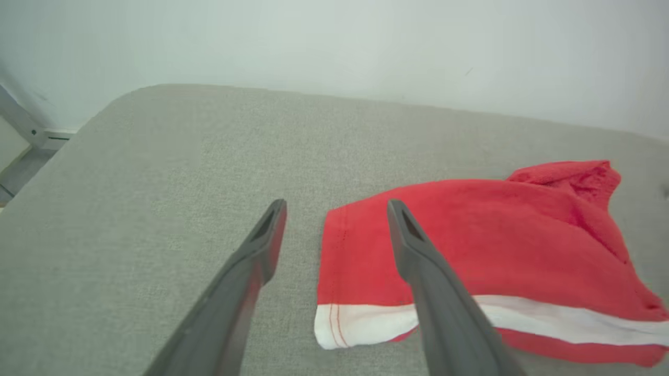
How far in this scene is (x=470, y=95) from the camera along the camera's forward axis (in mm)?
559

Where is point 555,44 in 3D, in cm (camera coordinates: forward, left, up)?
(47.0, -42.8, 26.3)

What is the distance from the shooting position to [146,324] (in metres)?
0.180

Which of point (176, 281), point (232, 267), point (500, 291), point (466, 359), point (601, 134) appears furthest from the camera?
point (601, 134)

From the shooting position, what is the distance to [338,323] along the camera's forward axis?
16.9cm

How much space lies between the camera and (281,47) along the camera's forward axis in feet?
1.642

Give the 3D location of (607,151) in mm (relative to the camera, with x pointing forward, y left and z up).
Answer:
(377, -428, 45)

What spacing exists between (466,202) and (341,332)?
142mm

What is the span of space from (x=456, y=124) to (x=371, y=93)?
23.9 centimetres

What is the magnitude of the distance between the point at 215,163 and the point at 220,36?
1.148 ft

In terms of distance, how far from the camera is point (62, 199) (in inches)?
9.54

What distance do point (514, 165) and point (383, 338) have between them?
0.275 metres

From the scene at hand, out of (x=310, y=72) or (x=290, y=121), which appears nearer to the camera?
(x=290, y=121)

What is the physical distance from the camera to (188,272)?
202mm

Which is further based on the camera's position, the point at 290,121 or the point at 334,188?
the point at 290,121

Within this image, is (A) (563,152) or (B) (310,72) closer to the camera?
(A) (563,152)

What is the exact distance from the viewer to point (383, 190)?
26.6 centimetres

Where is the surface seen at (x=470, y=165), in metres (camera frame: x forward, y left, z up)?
(0.307, -0.166, 0.018)

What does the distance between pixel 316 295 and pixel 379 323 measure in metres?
0.053

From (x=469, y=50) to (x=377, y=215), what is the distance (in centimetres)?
45.8

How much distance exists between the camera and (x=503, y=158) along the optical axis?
0.325m

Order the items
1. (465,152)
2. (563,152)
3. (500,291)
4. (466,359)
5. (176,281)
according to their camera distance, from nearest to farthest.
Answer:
(466,359), (500,291), (176,281), (465,152), (563,152)

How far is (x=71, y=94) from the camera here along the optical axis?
1.948 feet
